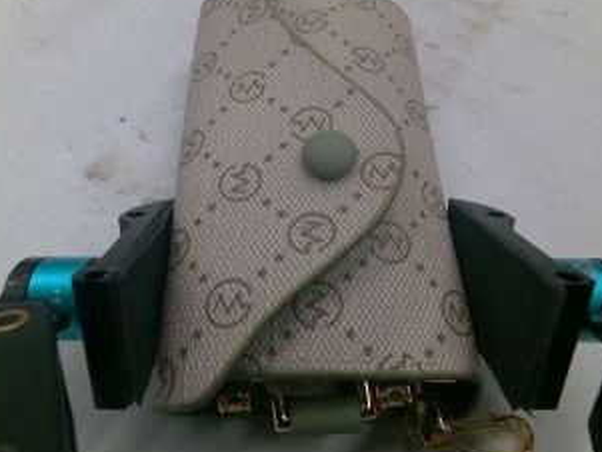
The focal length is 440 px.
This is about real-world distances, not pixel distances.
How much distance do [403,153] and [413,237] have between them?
0.054ft

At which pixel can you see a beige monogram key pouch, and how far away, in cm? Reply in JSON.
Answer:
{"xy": [299, 217], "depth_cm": 8.1}

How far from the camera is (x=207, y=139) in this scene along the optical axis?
93mm

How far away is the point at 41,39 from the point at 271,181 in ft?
0.37

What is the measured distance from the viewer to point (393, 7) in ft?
0.37

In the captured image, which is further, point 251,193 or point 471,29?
point 471,29

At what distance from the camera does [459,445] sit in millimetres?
91

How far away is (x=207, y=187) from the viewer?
87 millimetres

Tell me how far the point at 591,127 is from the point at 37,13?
186 mm

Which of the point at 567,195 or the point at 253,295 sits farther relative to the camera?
the point at 567,195

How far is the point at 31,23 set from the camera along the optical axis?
0.14 metres

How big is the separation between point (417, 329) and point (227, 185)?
45 millimetres

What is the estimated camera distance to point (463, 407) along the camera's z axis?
0.08 meters

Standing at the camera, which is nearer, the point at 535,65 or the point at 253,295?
the point at 253,295

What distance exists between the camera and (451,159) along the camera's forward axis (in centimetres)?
12.7

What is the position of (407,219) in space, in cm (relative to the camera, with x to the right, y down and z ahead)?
(2.1, -0.1, 8.8)

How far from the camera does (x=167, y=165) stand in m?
0.12

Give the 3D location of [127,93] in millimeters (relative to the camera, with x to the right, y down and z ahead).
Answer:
(-54, -41, 131)
